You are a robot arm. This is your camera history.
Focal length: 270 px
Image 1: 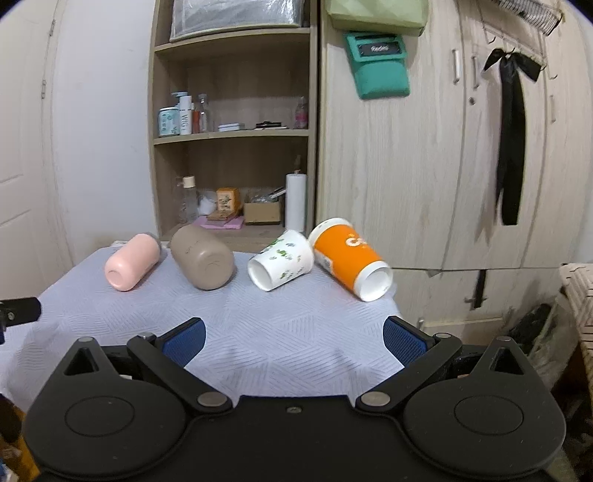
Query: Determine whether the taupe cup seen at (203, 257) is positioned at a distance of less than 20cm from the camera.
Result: Nope.
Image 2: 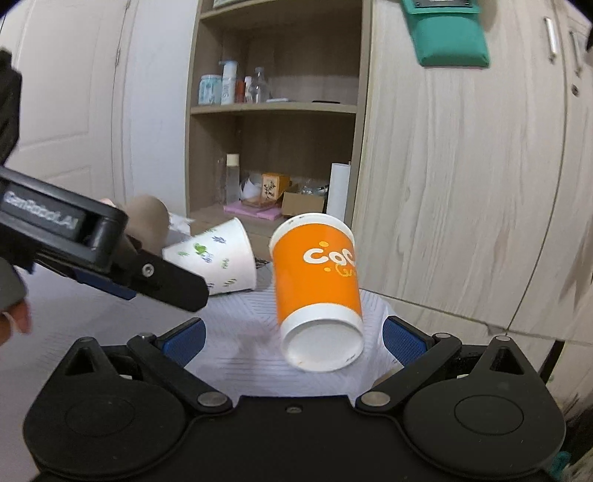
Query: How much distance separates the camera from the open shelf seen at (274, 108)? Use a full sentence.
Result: The open shelf seen at (274, 108) lies at roughly 56.4cm from the camera.
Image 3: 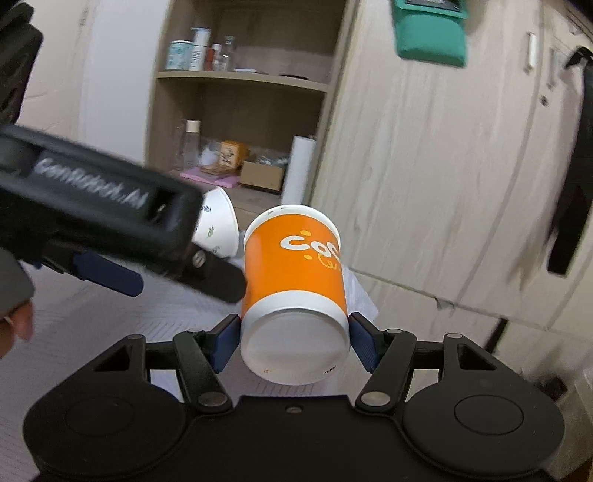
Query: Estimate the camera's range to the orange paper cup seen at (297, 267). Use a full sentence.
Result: The range from the camera to the orange paper cup seen at (297, 267) is 13.6cm.
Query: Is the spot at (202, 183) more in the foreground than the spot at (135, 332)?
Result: Nope.
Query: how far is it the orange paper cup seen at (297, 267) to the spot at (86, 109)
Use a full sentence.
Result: The Euclidean distance from the orange paper cup seen at (297, 267) to the spot at (86, 109) measures 160.5cm.
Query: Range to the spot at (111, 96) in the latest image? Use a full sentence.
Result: Relative to the camera, the spot at (111, 96) in the latest image sits at a depth of 95.5cm.
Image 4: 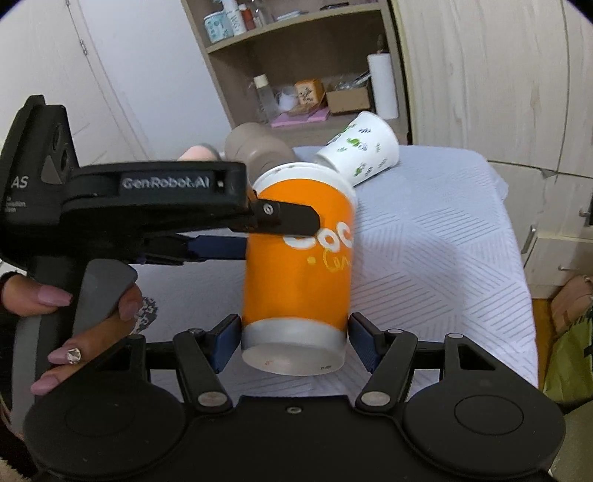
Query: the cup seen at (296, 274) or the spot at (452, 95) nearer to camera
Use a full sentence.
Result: Checking the cup seen at (296, 274) against the spot at (452, 95), the one with less depth is the cup seen at (296, 274).
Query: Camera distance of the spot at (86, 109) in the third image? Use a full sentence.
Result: The camera's distance to the spot at (86, 109) in the third image comes out to 100.6cm.
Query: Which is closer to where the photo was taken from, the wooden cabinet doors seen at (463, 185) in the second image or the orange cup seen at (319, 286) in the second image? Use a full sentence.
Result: Comparing how far the wooden cabinet doors seen at (463, 185) in the second image and the orange cup seen at (319, 286) in the second image are from the camera, the nearer is the orange cup.
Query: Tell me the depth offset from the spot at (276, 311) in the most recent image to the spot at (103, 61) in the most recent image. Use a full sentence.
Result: The depth gap between the spot at (276, 311) in the most recent image and the farther spot at (103, 61) in the most recent image is 80.3cm.
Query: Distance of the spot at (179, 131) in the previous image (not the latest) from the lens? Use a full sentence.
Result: The camera sees the spot at (179, 131) in the previous image (not the latest) at a depth of 74.9cm.
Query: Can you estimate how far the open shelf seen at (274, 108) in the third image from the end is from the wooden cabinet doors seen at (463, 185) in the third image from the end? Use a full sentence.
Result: The estimated distance from the open shelf seen at (274, 108) in the third image from the end to the wooden cabinet doors seen at (463, 185) in the third image from the end is 43.2cm.
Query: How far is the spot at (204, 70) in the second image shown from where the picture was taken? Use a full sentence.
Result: The estimated depth of the spot at (204, 70) in the second image shown from the camera is 63.5cm.
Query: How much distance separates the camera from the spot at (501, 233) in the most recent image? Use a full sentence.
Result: In camera coordinates, the spot at (501, 233) in the most recent image has a depth of 20.3cm.
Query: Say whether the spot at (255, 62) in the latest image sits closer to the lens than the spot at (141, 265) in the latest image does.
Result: Nope.
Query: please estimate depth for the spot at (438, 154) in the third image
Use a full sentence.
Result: The camera's distance to the spot at (438, 154) in the third image comes out to 43.9cm.
